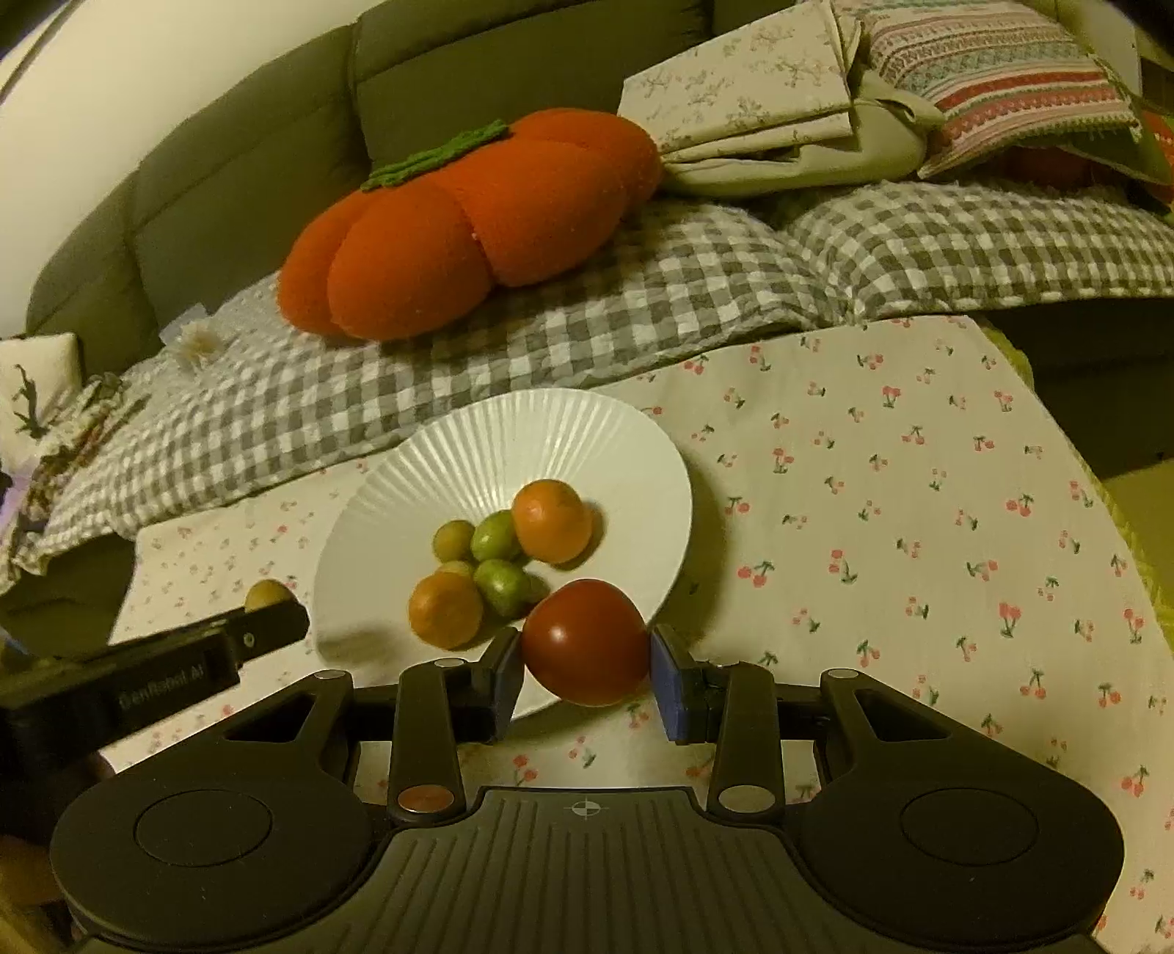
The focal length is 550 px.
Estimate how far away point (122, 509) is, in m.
0.466
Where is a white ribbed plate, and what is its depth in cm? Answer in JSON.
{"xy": [467, 465], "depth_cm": 34.3}
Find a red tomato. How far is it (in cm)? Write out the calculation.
Location: (585, 641)
Edge pixels: (549, 596), (627, 696)
Span in the image = √((627 − 549)² + (696 − 596)²) = 127 px
Physical span ≈ 3.3 cm
Depth = focal length × physical span ÷ span in the image = 550 × 3.3 ÷ 127 = 14.3 cm
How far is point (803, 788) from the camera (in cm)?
18.4
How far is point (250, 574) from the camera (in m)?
0.379
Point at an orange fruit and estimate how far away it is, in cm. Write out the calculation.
Location: (552, 521)
Edge pixels: (544, 479), (562, 563)
Span in the image = √((562 − 544)² + (563 − 479)²) = 86 px
Physical span ≈ 4.3 cm
Depth = focal length × physical span ÷ span in the image = 550 × 4.3 ÷ 86 = 27.5 cm
